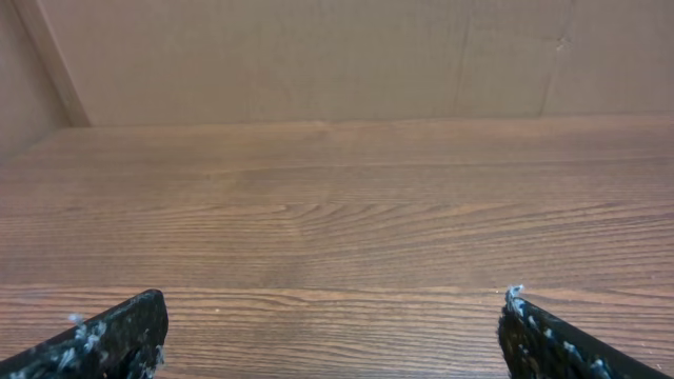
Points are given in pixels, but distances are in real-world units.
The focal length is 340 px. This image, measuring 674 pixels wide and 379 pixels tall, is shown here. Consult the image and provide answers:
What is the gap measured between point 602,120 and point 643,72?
3.69 inches

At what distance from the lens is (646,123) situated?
54.0cm

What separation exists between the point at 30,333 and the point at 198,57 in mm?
451

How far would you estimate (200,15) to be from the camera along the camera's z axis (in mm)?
536

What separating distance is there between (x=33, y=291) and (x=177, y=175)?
0.209 meters

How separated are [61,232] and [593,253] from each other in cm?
55.4

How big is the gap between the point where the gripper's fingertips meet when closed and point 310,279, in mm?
217

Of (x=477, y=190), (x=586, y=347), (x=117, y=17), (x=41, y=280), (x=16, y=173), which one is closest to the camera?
(x=586, y=347)

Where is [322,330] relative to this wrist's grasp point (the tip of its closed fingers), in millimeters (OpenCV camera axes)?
(-11, 74, 168)

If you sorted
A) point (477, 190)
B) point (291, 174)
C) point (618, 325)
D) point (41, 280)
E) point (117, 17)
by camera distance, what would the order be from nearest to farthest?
point (618, 325) < point (41, 280) < point (477, 190) < point (291, 174) < point (117, 17)

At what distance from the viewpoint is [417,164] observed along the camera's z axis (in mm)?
468

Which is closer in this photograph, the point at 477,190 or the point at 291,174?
the point at 477,190

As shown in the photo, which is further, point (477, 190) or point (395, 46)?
point (395, 46)

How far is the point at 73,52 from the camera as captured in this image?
58.0 cm

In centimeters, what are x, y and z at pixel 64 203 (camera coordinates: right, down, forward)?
(-34.8, 1.7, 42.9)

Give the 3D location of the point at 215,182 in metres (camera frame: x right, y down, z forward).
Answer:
(-0.164, -0.010, 0.455)

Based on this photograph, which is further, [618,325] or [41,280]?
[41,280]

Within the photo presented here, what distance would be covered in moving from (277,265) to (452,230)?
180 millimetres

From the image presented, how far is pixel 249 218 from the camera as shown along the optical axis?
38.5cm

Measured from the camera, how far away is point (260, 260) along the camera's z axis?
1.080 feet

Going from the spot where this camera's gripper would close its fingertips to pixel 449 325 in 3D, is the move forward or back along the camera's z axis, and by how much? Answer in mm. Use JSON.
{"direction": "forward", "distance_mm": 165}

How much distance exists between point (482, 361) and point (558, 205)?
227 millimetres

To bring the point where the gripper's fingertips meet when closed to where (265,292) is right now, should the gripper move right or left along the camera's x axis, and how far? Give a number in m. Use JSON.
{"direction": "left", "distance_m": 0.062}

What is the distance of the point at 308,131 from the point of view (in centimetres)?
58.1

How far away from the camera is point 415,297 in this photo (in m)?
0.283

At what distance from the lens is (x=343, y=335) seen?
258 mm

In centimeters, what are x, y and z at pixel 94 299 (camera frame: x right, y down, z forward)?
(-21.5, 9.6, 29.8)
